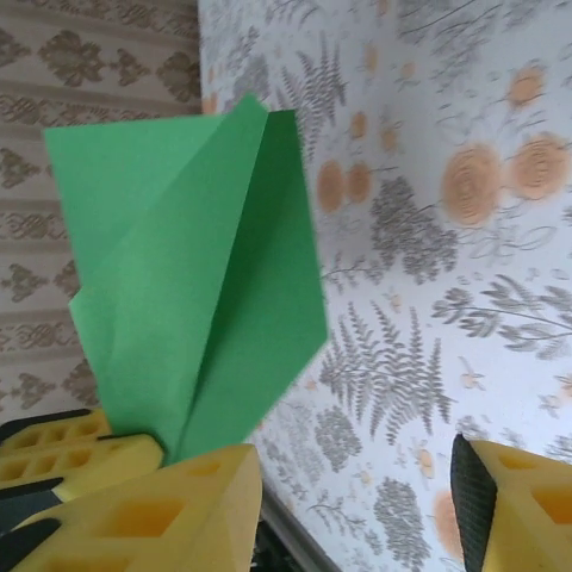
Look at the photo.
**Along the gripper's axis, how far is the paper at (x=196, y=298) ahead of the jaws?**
0.084 m

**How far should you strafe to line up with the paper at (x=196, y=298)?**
left 0.059 m

